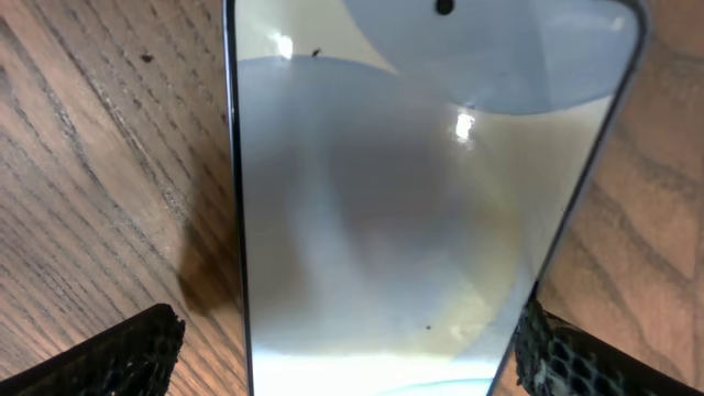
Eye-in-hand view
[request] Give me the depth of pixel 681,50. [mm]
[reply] approximately 76 millimetres
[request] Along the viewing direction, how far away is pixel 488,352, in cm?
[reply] approximately 10.0 centimetres
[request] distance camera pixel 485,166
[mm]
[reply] approximately 77 millimetres
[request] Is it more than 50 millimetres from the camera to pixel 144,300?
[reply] yes
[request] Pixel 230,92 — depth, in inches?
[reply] approximately 3.0 inches
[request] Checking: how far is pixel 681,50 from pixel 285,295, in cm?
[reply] approximately 10.5 centimetres
